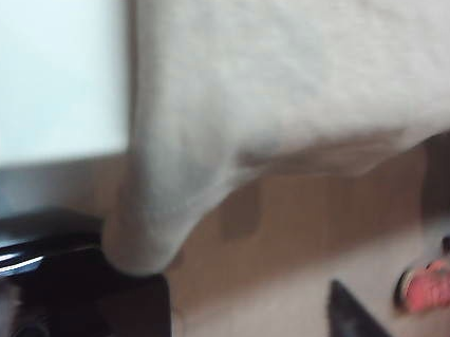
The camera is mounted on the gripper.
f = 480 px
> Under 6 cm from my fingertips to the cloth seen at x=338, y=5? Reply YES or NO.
NO
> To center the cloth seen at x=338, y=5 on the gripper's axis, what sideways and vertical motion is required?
4.6 cm right, 3.6 cm up
